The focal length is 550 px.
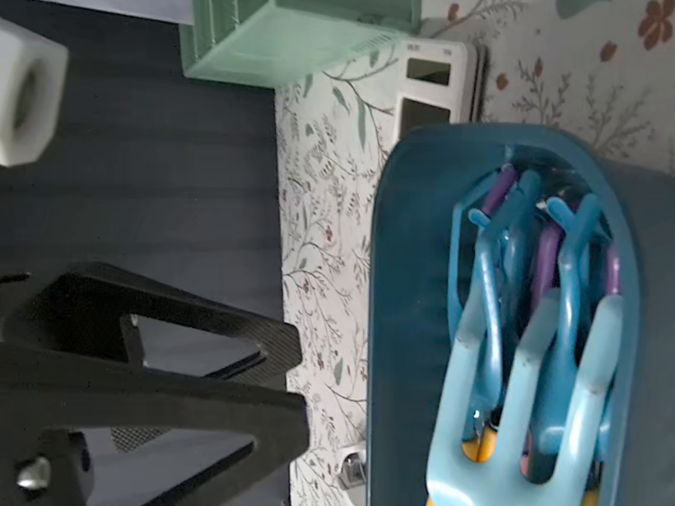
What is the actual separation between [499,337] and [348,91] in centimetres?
30.4

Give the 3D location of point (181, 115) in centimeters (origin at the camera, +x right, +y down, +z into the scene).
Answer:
(-14.9, -12.6, 64.6)

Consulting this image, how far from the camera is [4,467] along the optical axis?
143 mm

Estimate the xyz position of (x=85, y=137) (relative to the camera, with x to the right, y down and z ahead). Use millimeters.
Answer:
(-230, -96, 622)

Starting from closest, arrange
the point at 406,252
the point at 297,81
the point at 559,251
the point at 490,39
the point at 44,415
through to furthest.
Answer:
1. the point at 44,415
2. the point at 559,251
3. the point at 406,252
4. the point at 490,39
5. the point at 297,81

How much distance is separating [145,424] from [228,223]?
1.709ft

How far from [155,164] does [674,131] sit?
54.5 cm

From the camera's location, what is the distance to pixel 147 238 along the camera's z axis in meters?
0.65

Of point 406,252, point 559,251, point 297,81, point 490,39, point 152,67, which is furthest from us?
point 152,67

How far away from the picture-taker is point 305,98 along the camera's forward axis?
56.7 centimetres

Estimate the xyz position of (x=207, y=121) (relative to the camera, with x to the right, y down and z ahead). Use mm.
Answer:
(-125, -123, 654)

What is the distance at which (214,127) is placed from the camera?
2.154 ft

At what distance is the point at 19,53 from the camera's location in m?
0.17

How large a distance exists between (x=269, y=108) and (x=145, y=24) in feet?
0.43

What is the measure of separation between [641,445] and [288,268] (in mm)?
548

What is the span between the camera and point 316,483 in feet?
2.01

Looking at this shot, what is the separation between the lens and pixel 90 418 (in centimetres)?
15.1

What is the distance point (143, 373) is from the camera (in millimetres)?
159

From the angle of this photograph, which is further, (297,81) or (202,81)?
(202,81)

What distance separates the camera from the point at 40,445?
5.91 inches

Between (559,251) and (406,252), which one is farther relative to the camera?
(406,252)

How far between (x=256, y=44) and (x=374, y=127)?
0.315 ft

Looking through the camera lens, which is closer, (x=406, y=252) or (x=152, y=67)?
(x=406, y=252)
